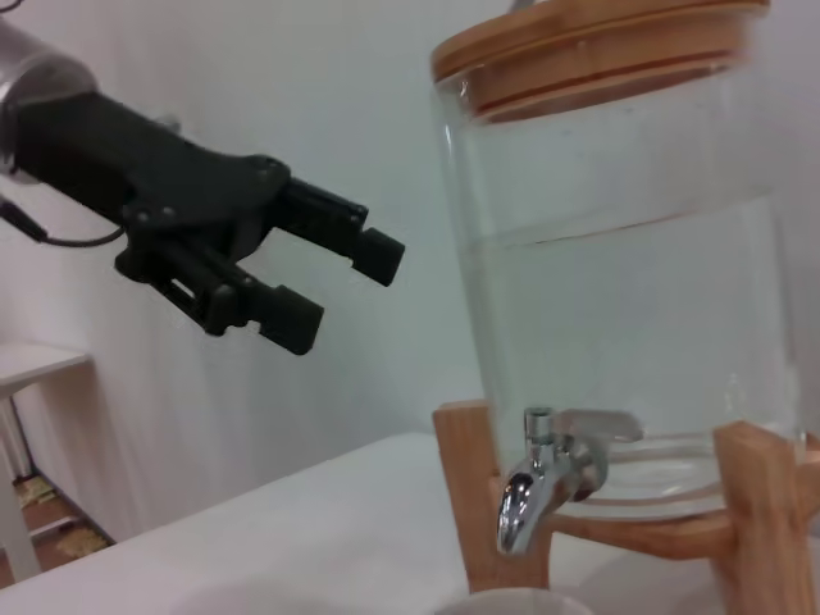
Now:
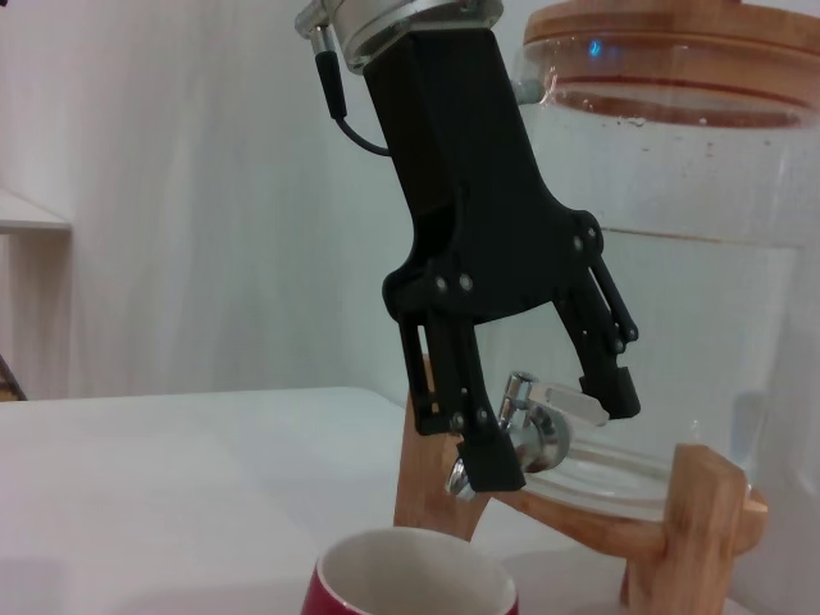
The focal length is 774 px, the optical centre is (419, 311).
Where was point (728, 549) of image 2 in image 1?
[797, 518]
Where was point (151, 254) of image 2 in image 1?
[171, 360]
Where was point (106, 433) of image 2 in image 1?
[172, 562]
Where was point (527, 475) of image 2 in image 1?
[576, 506]
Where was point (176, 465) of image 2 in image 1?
[246, 575]
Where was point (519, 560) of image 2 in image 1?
[606, 567]
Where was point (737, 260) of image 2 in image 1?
[712, 227]
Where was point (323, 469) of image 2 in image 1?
[389, 531]
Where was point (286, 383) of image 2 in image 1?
[333, 448]
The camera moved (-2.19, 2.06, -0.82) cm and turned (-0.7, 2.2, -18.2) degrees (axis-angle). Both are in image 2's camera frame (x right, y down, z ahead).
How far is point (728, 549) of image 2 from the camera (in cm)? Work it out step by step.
In image 1: (797, 518)
Lens distortion: small
Without the rotation = (797, 518) rotated by (0.7, -2.2, 18.2) degrees = (680, 606)
Parallax in y = 606 − 549 = 57 px
Pixels from centre = 606 − 311 = 295 px
Depth = (focal length × move down − pixels from centre × move ahead) / parallax = (774 × 2.06 − 295 × (-0.82)) / 57 = (1594.44 − (-241.9)) / 57 = 1836.34 / 57 = 32.2 cm
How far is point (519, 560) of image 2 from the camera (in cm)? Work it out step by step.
In image 1: (606, 567)
Lens distortion: small
Without the rotation = (606, 567) rotated by (0.7, -2.2, 18.2) degrees = (488, 595)
Parallax in y = 595 − 560 = 35 px
Pixels from centre = 595 − 311 = 284 px
Depth = (focal length × move down − pixels from centre × move ahead) / parallax = (774 × 2.06 − 284 × (-0.82)) / 35 = (1594.44 − (-232.88)) / 35 = 1827.32 / 35 = 52.2 cm
